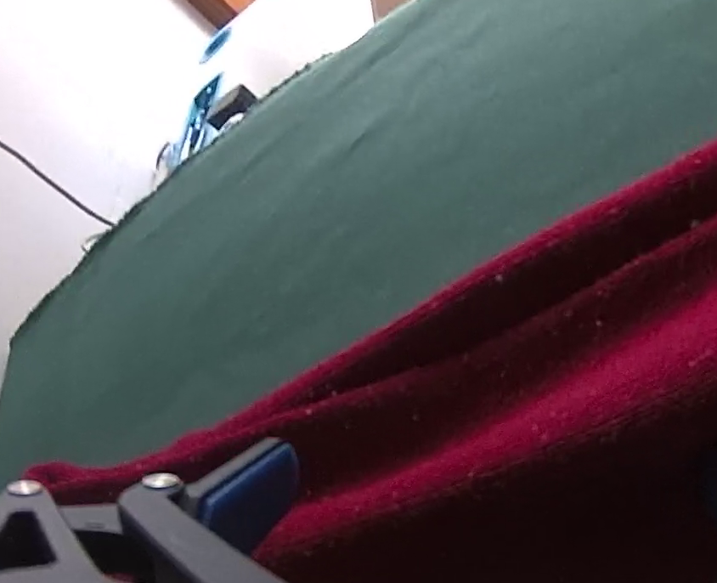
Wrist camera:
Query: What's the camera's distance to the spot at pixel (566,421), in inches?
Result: 5.2
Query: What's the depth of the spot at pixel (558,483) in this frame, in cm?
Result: 13.0
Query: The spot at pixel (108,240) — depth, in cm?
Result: 54.0
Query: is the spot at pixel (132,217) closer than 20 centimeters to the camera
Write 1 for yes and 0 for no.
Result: 0
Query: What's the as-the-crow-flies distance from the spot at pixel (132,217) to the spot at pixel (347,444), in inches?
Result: 15.8
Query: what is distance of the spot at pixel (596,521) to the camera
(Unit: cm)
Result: 12.7
